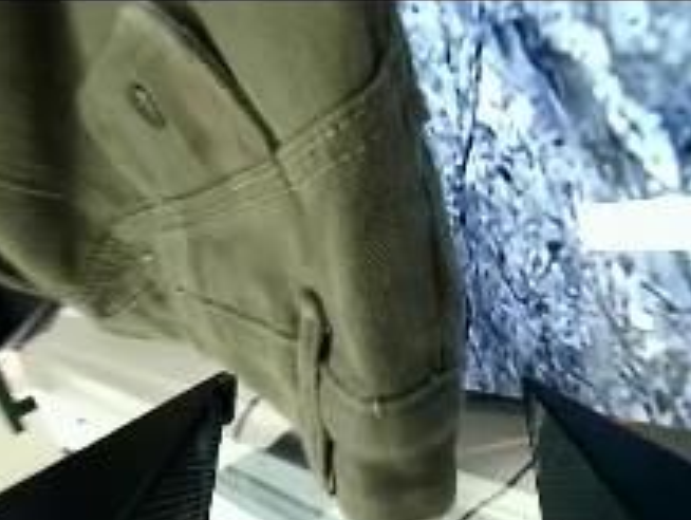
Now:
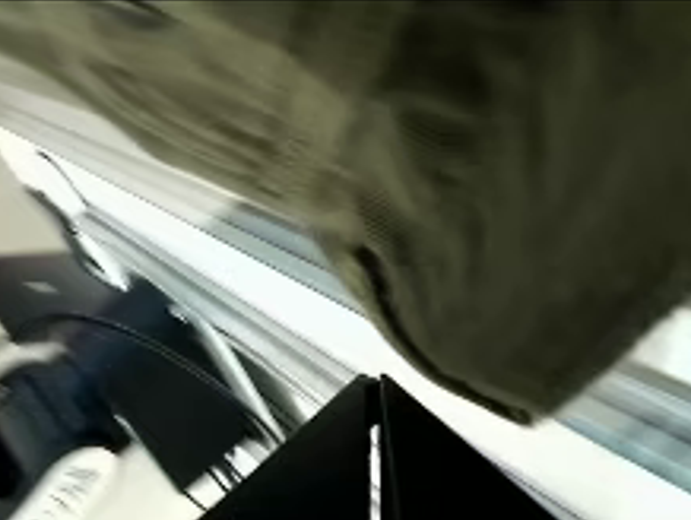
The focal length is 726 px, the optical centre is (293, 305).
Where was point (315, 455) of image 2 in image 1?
on the gripper
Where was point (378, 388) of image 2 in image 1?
on the gripper
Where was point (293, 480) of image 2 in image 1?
on the gripper
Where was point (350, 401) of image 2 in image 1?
on the gripper
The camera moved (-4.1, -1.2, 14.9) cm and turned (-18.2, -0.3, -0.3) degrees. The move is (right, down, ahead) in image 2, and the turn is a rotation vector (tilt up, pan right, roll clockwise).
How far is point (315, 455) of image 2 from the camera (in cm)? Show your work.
Match in image 1: it moves with the camera, so can't triangulate
Depth ≈ 12.1 cm
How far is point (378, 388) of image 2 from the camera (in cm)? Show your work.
Match in image 1: it moves with the camera, so can't triangulate
Depth ≈ 15.6 cm
